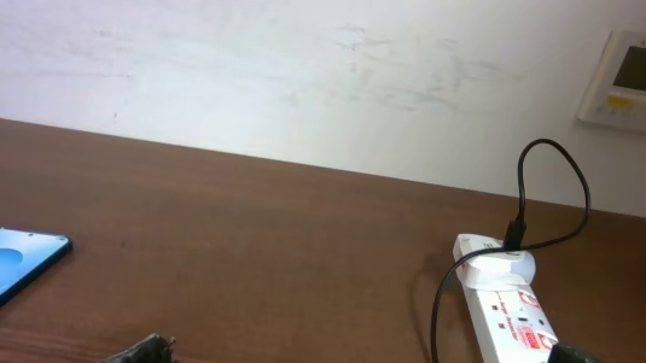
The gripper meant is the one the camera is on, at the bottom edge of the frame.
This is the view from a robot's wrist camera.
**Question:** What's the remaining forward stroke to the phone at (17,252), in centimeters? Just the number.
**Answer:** 21.8

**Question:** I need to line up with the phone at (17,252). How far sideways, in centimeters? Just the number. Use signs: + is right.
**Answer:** -29.8

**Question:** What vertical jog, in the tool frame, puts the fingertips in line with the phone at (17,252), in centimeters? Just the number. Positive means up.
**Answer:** -9.7

